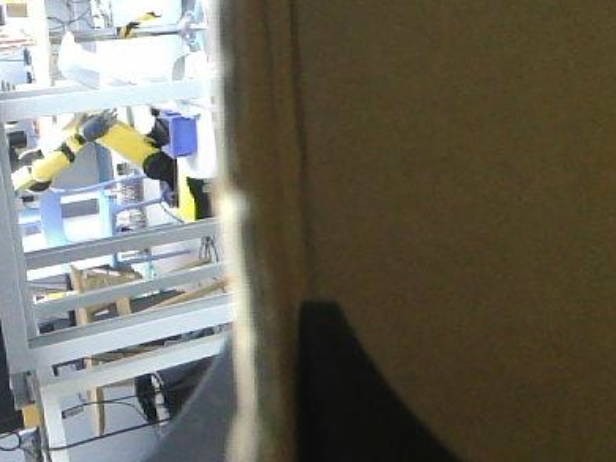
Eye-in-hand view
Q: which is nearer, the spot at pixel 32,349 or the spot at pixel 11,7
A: It's the spot at pixel 32,349.
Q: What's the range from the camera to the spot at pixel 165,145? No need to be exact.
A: Close to 11 ft.
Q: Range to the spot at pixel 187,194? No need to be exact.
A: The camera is 11 ft from the spot at pixel 187,194.
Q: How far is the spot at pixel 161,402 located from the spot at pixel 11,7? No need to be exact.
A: Around 6 ft.
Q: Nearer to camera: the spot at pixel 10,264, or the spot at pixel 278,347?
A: The spot at pixel 278,347 sits closer.
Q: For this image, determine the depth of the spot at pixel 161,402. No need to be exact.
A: The depth is 8 ft.
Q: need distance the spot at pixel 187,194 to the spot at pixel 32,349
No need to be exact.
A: Looks like 6 ft.
